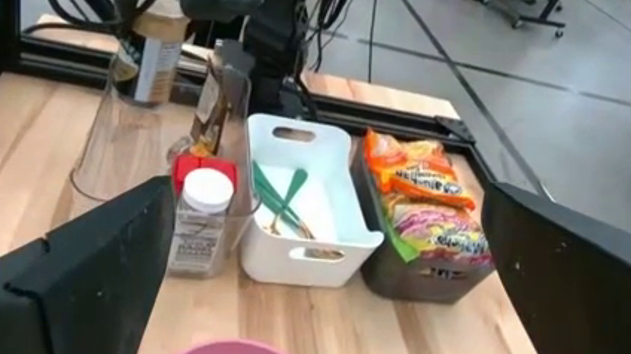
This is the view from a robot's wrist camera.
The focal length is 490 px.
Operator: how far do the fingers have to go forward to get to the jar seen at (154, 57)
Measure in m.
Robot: 0.352
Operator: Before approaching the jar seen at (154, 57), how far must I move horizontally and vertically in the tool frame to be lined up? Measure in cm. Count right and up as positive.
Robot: (-13.7, -4.9)
